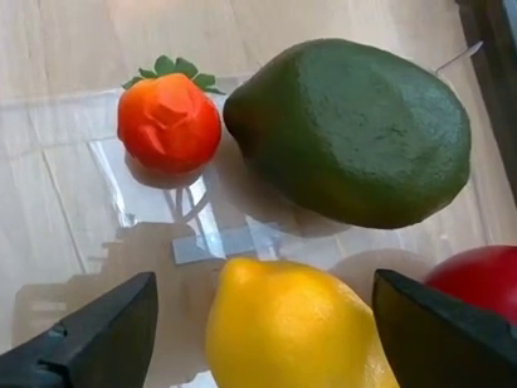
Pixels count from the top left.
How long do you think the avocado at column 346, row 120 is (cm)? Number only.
7
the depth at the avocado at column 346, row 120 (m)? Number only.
0.11
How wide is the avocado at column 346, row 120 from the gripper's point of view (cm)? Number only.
5
